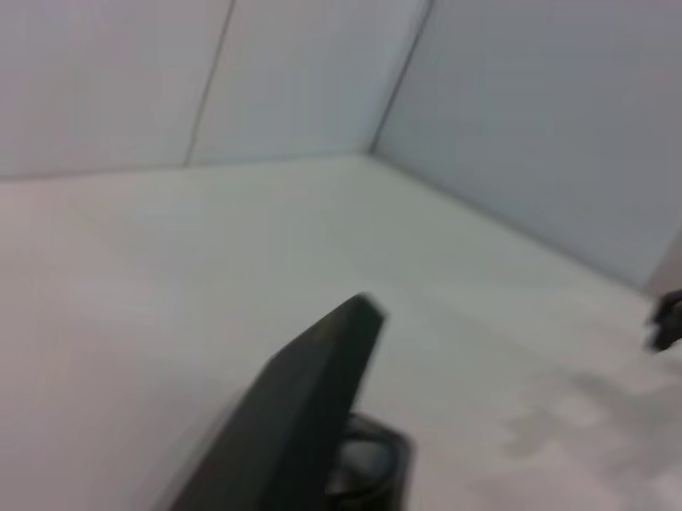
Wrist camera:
Q: How much distance separates the camera from the surface at (92,216)?
A. 26 inches
B. 10 inches
C. 17 inches
A: C.
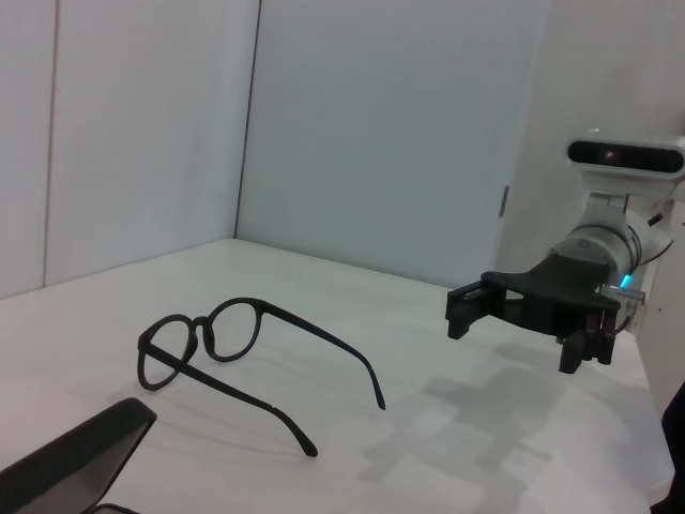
Q: How much distance separates the camera from the surface at (352,240)?
A. 38 inches
B. 87 inches
C. 57 inches
D. 25 inches
A: A.
